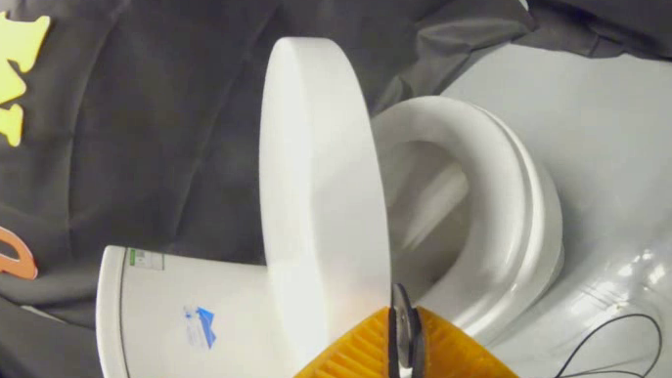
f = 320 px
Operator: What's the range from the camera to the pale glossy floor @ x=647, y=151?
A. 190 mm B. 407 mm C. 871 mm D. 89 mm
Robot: B.
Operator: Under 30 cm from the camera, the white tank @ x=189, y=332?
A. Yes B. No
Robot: B.
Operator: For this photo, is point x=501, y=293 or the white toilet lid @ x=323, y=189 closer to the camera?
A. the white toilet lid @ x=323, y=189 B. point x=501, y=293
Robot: A.
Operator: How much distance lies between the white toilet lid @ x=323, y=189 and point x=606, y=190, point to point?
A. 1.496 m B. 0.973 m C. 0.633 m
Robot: C.
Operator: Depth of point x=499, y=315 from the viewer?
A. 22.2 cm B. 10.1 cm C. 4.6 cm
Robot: A.
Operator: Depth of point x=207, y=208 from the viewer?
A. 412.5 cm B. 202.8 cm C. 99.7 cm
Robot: C.
